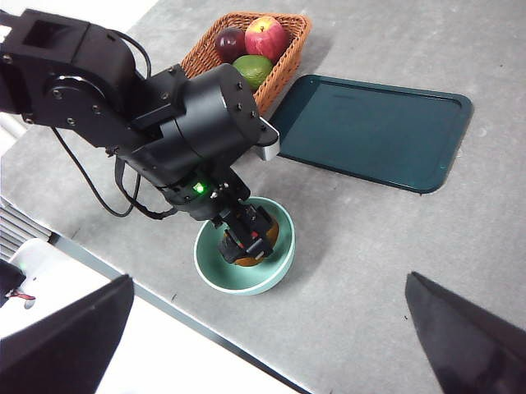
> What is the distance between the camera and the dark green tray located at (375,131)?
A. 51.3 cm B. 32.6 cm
A.
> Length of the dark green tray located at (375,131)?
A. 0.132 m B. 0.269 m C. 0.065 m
B.
